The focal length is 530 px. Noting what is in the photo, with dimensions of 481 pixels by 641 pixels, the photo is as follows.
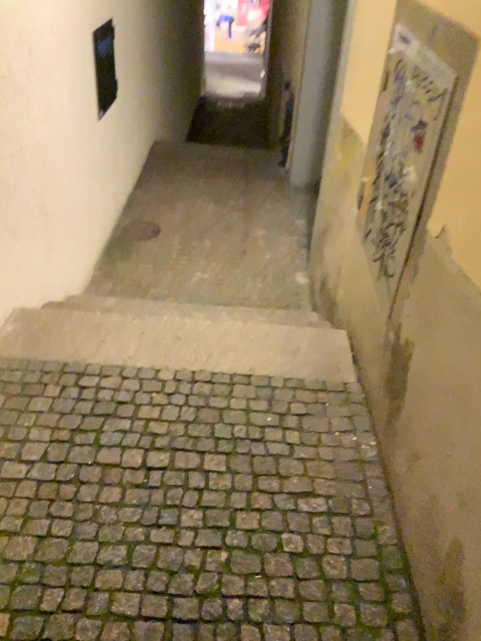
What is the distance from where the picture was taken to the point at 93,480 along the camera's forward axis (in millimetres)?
1518

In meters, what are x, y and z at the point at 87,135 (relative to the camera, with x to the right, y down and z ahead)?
(-0.89, -1.04, 3.12)

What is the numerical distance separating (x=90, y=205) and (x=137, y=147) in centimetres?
162

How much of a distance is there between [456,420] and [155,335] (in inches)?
52.2

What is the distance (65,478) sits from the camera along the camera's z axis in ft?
4.98

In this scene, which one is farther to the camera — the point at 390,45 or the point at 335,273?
the point at 335,273

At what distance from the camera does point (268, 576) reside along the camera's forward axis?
4.29ft

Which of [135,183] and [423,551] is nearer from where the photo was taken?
[423,551]

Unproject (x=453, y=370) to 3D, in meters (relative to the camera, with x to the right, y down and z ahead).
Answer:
(0.45, 0.12, 1.13)

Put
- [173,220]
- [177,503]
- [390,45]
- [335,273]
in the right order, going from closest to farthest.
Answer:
[177,503] < [390,45] < [335,273] < [173,220]

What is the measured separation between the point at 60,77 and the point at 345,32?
145 cm

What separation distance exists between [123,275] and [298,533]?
2.38 meters

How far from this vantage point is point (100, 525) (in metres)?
1.40

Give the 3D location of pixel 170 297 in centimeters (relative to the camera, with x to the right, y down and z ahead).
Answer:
(-42, -9, 324)

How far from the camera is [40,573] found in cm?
128

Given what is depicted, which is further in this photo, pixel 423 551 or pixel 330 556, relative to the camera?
pixel 330 556

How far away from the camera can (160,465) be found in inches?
62.4

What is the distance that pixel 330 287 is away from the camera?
2766 millimetres

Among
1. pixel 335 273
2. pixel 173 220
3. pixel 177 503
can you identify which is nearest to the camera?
pixel 177 503

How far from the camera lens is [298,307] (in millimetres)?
3236

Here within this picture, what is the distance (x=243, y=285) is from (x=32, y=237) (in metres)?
1.44

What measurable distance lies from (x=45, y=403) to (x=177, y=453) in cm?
50

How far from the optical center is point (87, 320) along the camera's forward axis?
2291 mm
